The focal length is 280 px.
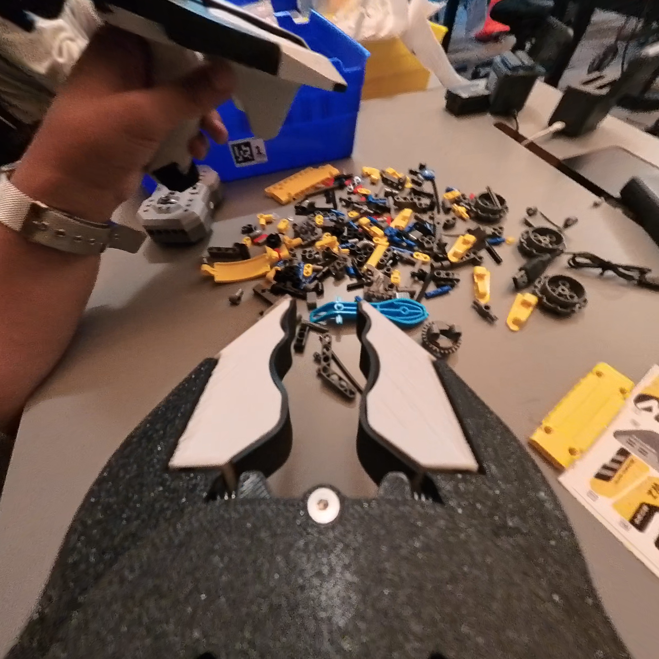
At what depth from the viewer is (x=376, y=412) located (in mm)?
75

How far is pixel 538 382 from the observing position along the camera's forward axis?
204 mm

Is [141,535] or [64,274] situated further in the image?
[64,274]

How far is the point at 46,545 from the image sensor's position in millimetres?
158

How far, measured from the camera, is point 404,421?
7.3cm

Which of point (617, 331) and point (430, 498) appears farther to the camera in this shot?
point (617, 331)

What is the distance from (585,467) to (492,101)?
0.514m

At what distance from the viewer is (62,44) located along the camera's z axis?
550mm

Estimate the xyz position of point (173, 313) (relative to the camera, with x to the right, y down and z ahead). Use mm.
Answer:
(-138, -14, 245)

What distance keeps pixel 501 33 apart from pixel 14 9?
181.27 inches

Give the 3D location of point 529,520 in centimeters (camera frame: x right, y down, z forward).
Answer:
(3.9, 3.7, 5.4)

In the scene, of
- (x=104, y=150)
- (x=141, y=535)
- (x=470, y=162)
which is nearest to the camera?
(x=141, y=535)

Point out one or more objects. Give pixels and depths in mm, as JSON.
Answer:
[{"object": "black angled beam", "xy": [328, 369], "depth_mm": 201}]

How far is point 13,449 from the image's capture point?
186 millimetres

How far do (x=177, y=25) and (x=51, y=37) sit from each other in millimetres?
738

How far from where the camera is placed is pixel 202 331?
0.768 feet

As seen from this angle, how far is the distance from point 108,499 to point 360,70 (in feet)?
1.300

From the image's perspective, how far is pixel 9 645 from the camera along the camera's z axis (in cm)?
13.7
